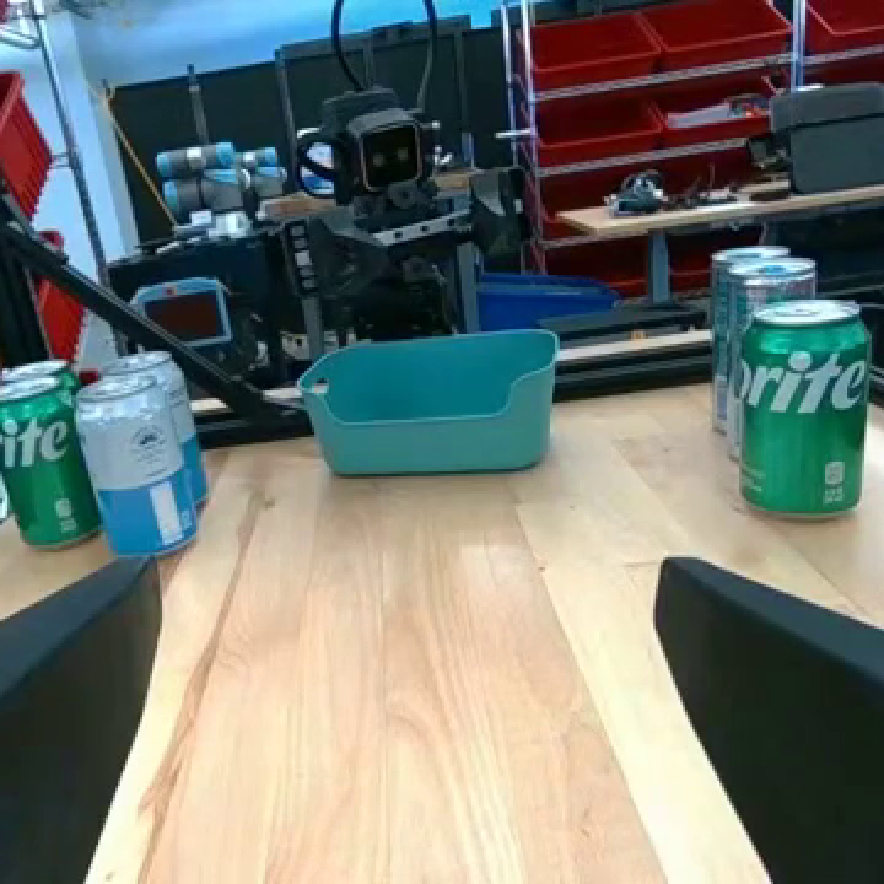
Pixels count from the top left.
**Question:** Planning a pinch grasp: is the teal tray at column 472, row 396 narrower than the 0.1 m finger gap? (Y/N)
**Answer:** N

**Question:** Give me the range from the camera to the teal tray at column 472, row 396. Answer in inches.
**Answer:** 28 in

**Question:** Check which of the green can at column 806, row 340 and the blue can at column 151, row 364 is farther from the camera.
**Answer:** The blue can

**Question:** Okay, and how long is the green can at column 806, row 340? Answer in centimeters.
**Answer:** 12 cm

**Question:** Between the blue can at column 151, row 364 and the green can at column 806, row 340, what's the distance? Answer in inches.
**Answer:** 17 in

